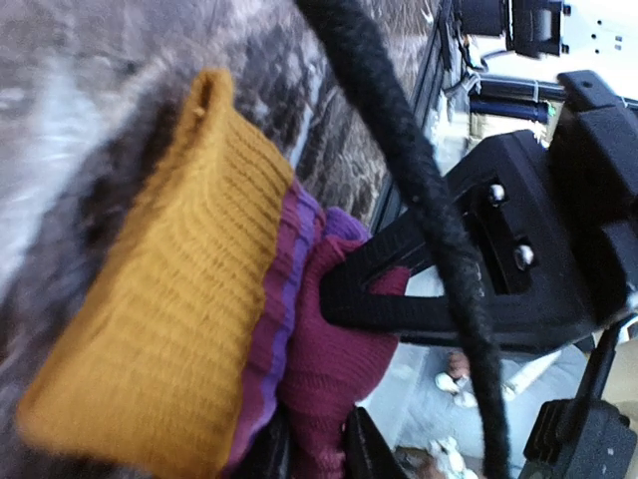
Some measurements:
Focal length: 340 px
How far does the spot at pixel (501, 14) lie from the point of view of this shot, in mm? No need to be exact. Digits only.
298
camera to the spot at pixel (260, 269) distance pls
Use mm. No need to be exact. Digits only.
80
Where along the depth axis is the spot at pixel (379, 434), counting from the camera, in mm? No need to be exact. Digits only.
71
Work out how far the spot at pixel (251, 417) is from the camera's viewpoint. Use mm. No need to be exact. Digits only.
70
